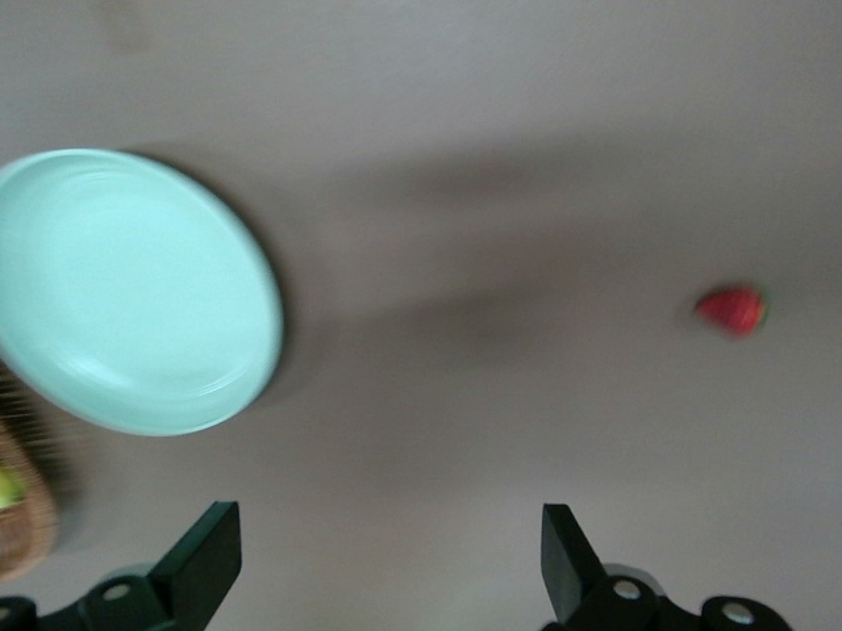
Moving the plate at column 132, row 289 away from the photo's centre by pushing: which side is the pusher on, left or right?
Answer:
Right.
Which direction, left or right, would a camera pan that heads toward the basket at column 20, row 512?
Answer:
Left.
